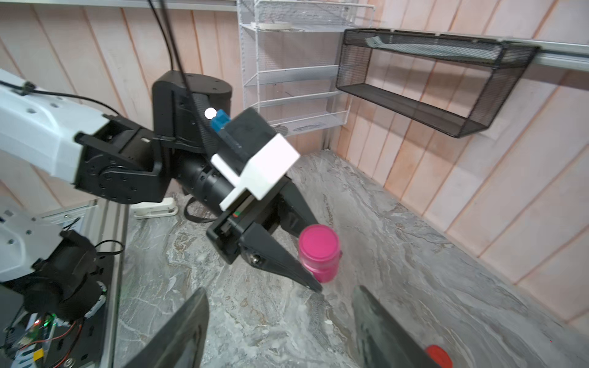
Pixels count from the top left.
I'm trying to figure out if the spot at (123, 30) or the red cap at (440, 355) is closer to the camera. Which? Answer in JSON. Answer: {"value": "red cap at (440, 355)"}
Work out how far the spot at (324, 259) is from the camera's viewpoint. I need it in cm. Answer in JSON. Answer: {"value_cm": 15.9}
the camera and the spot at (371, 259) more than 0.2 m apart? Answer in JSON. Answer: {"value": true}
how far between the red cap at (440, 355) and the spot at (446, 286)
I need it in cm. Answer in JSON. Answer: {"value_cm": 15.8}
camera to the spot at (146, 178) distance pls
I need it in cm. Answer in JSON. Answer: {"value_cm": 20.6}
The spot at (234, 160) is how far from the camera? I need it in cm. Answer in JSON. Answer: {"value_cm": 13.1}
